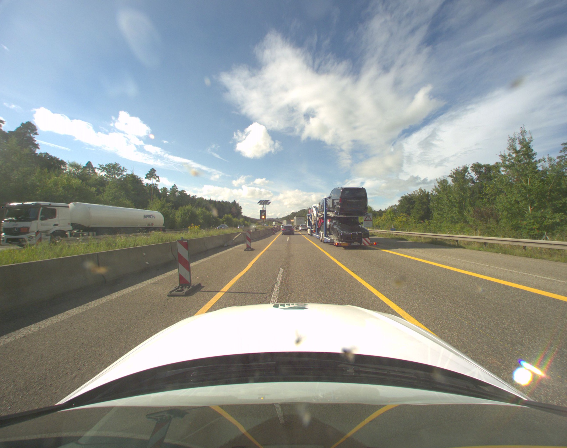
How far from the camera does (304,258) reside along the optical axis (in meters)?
9.39

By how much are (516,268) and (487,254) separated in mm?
3595

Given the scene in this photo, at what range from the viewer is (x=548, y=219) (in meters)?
17.9

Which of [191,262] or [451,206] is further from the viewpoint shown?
[451,206]

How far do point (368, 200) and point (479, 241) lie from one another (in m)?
6.54

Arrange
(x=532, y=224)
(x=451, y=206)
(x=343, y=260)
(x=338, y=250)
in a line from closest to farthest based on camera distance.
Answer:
(x=343, y=260), (x=338, y=250), (x=532, y=224), (x=451, y=206)

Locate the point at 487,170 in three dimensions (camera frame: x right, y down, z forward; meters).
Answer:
(67.16, -17.37, 71.15)

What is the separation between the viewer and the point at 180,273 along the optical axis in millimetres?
5056

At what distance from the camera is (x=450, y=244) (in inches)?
552

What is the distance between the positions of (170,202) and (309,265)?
154ft

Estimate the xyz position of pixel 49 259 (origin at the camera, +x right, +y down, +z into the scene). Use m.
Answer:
(-5.28, 0.80, 4.72)

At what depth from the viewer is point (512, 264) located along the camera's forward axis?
7532 millimetres

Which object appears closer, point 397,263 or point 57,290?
point 57,290

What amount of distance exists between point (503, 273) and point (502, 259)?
3147mm

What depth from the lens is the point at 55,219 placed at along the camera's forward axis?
14870 millimetres

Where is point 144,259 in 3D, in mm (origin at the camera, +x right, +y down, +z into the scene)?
(-5110, 1290, 7605)

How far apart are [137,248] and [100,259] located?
4.82ft

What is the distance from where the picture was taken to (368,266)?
7.44m

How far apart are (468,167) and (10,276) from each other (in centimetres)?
9557

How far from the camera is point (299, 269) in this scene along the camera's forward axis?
7.19 metres

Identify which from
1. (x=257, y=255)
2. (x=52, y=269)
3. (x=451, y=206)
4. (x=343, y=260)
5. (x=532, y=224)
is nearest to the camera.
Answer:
(x=52, y=269)

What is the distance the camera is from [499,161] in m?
22.7

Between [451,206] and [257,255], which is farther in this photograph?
[451,206]
